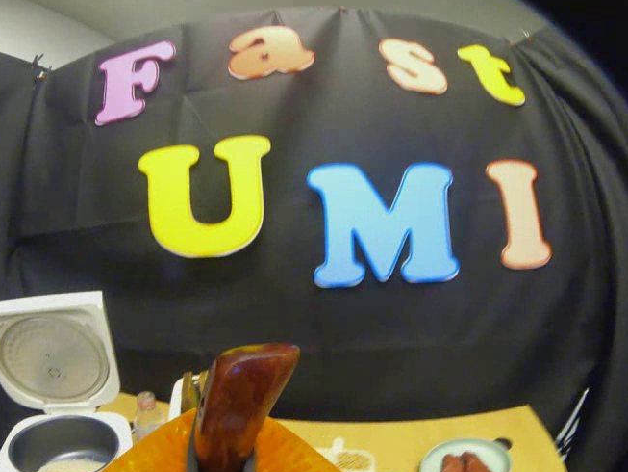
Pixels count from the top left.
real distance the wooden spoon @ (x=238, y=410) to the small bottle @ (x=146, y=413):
44 cm.
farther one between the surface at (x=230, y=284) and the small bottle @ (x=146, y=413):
The surface at (x=230, y=284).
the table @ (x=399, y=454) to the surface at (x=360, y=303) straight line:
40 cm.
